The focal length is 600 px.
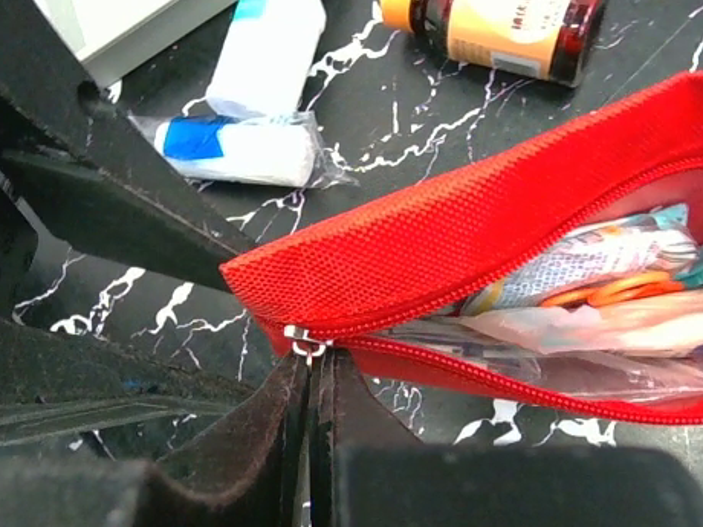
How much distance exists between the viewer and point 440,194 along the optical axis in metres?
0.112

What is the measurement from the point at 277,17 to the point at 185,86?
0.286ft

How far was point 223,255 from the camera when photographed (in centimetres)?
15.6

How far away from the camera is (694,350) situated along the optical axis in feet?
0.465

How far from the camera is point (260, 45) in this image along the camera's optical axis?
298mm

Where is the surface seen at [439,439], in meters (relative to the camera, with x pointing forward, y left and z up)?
(0.271, -0.040, -0.080)

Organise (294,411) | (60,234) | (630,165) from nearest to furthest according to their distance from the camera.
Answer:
(294,411), (630,165), (60,234)

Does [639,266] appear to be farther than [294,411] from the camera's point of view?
Yes

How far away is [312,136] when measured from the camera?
296 millimetres

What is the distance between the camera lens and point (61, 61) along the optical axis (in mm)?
120

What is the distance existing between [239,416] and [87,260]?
29.6cm

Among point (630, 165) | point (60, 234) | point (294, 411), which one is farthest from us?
point (60, 234)

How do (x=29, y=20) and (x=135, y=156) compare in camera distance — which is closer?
(x=29, y=20)

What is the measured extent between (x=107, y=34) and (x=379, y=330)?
0.941ft

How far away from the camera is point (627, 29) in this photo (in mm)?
285

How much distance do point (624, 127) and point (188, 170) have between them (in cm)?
24.4

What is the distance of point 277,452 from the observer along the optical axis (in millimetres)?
83

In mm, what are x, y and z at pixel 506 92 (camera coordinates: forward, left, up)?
(296, -76, 83)

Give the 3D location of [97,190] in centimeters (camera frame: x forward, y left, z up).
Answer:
(13.3, 5.6, 1.6)

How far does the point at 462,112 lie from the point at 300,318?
8.26 inches

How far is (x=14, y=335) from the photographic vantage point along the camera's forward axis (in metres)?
0.111

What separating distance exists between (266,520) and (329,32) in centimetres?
30.8

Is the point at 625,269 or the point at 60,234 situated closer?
the point at 625,269
